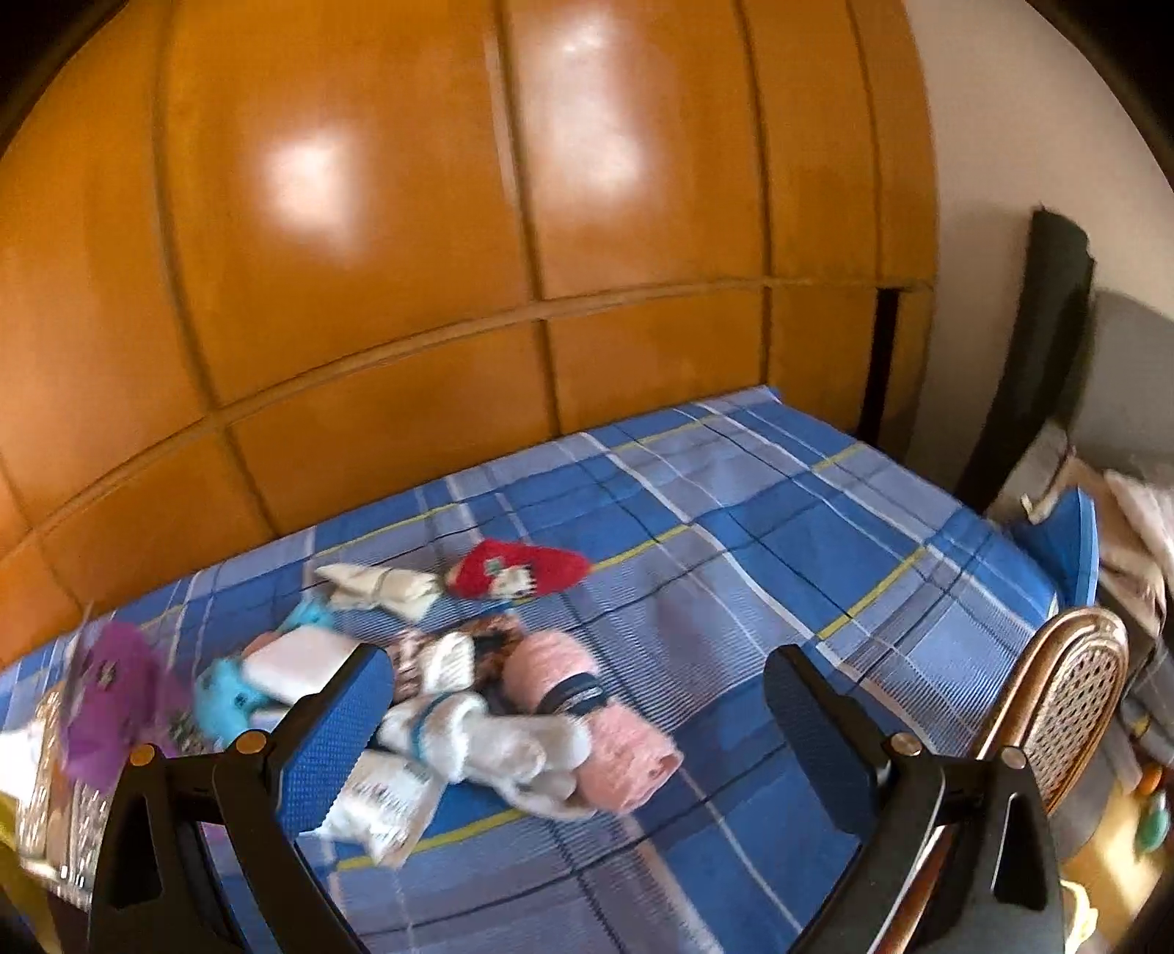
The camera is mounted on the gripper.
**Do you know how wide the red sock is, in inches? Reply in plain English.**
The red sock is approximately 1.6 in in width.

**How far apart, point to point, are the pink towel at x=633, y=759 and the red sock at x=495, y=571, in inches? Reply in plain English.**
Measured point to point, the pink towel at x=633, y=759 and the red sock at x=495, y=571 are 7.2 in apart.

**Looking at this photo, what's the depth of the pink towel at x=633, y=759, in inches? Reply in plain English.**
The z-distance from the camera to the pink towel at x=633, y=759 is 7.6 in.

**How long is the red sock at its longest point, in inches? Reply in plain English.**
Measured along its longest side, the red sock is about 4.1 in.

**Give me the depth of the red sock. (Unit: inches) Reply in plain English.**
The distance from the camera to the red sock comes out to 13.1 in.

